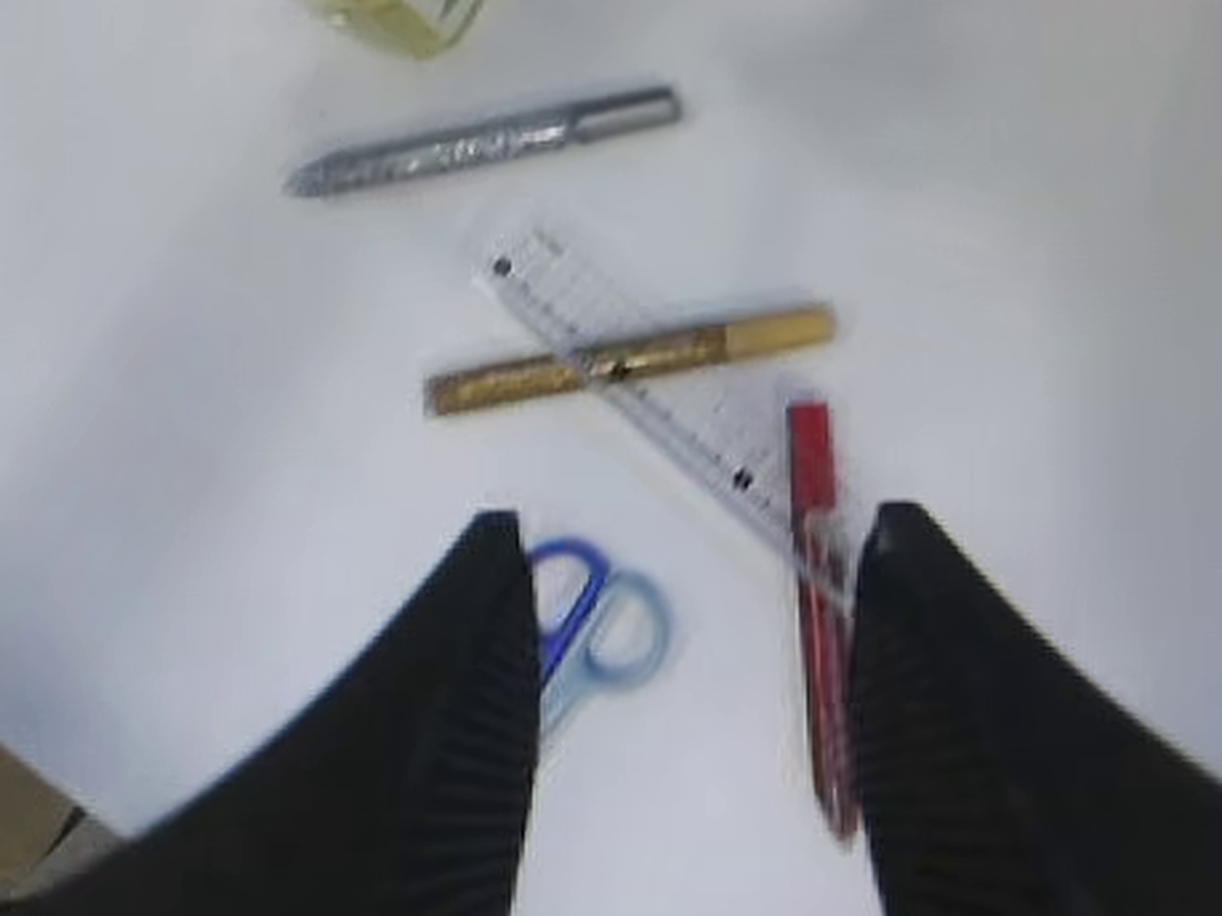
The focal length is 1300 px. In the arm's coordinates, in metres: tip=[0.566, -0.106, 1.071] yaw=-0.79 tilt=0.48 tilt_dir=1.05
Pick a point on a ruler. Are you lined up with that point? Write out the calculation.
Ruler: pixel (642, 379)
Going straight down, the gripper lands at: (794, 386)
Error right in the picture: about -0.047 m
Error up in the picture: about 0.002 m
Picture right, in the arm's axes = (cos(yaw), sin(yaw)) = (cos(-0.79), sin(-0.79)) = (0.704, -0.710)
Picture up, in the arm's axes = (-sin(yaw), cos(yaw)) = (0.710, 0.704)
Move = error right * picture right + error up * picture up = -0.047 * (0.704, -0.710) + 0.002 * (0.710, 0.704) = (-0.032, 0.035) m
Target = tip + move = (0.566, -0.106) + (-0.032, 0.035) = (0.534, -0.071) m
Distance to move = sqrt((-0.032)^2 + 0.035^2) = 0.047 m
Lined up (within 0.02 m)? 0.047 >= 0.02, so no
